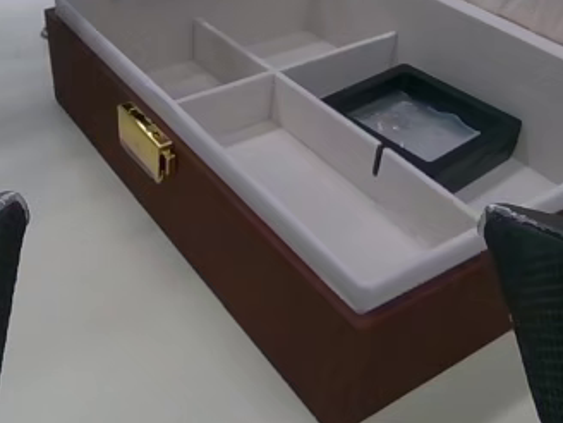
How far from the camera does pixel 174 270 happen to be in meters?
0.254

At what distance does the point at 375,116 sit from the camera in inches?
12.61

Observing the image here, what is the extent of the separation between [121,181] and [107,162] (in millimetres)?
15

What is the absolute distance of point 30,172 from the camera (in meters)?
0.290

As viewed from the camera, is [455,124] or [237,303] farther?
[455,124]

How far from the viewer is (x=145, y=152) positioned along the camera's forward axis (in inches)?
9.64

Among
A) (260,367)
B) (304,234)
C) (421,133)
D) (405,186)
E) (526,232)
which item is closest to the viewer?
(526,232)

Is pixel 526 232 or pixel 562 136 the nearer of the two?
pixel 526 232

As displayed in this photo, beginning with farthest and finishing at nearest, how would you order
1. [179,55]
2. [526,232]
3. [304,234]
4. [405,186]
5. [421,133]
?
[179,55]
[421,133]
[405,186]
[304,234]
[526,232]

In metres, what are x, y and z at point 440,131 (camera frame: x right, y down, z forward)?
(0.072, -0.037, 0.315)

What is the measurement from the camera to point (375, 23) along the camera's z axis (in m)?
0.366

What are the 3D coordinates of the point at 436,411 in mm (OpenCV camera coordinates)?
(48, 62, 220)

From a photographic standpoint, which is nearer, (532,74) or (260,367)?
(260,367)

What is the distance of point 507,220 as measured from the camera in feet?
0.335

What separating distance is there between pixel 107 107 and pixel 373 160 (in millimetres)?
113

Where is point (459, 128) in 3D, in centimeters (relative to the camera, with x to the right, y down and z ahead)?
(8.1, -3.9, 31.9)

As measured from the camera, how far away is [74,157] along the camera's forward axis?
0.301 m

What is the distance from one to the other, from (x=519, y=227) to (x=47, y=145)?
0.255 m

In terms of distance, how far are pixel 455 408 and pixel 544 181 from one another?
0.133m

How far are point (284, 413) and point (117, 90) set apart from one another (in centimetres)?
13.6

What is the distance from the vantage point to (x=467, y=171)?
29.4 centimetres

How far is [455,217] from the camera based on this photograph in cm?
25.5
